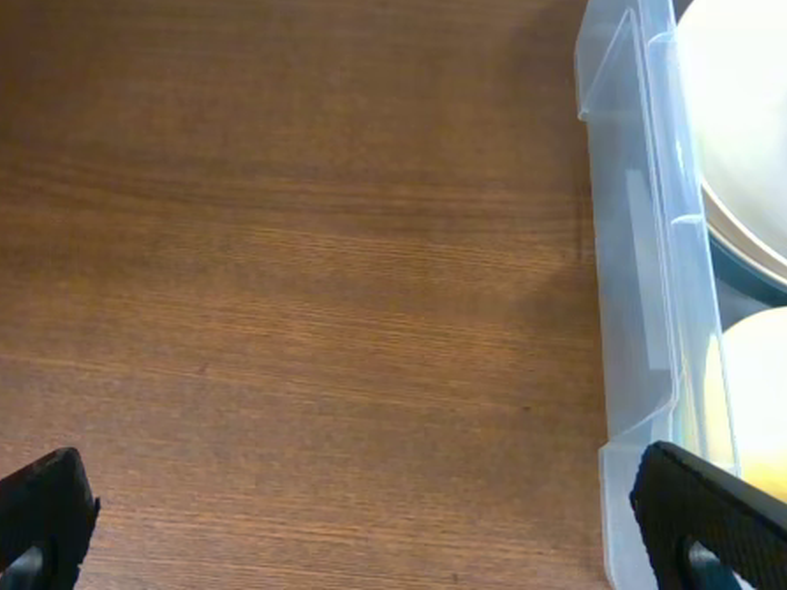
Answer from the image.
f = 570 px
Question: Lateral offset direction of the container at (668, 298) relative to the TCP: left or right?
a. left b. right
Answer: b

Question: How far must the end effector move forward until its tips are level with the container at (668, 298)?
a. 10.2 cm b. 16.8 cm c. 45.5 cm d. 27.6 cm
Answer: a

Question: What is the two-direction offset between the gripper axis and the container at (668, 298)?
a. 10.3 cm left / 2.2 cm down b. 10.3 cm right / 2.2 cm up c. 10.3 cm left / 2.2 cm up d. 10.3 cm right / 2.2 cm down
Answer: d

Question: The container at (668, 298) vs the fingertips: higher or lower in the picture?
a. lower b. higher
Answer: b

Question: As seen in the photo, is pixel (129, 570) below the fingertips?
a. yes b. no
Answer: a

